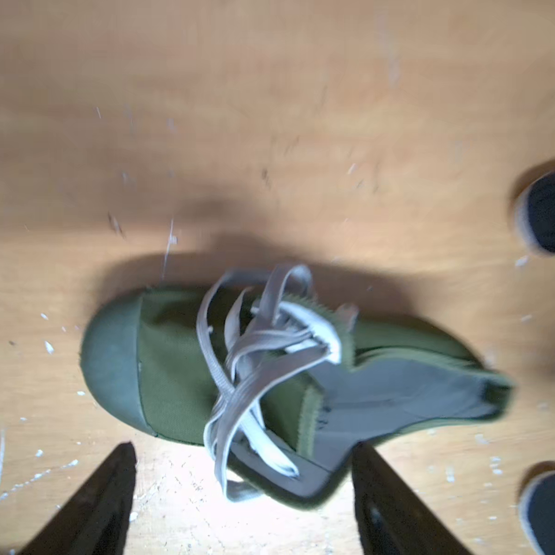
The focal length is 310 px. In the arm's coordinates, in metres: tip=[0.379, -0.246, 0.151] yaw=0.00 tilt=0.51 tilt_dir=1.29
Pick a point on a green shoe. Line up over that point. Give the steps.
Green shoe: at (181, 370)
Going straight down, the gripper lands at: (216, 390)
Error right in the image ≈ -0.018 m
Error up in the image ≈ 0.001 m
Image right, in the arm's axes = (cos(yaw), sin(yaw)) = (cos(0.00), sin(0.00)) = (1.000, 0.000)
Image up, in the arm's axes = (-sin(yaw), cos(yaw)) = (0.000, 1.000)
Move = error right × image right + error up × image up = -0.018 × (1.000, 0.000) + 0.001 × (0.000, 1.000) = (-0.018, 0.001) m
Goal = tip + move = (0.379, -0.246) + (-0.018, 0.001) = (0.361, -0.245) m
Distance to move = √((-0.018)² + 0.001²) = 0.018 m
Lined up to begin with (within 0.02 m)? 0.018 < 0.02, so yes
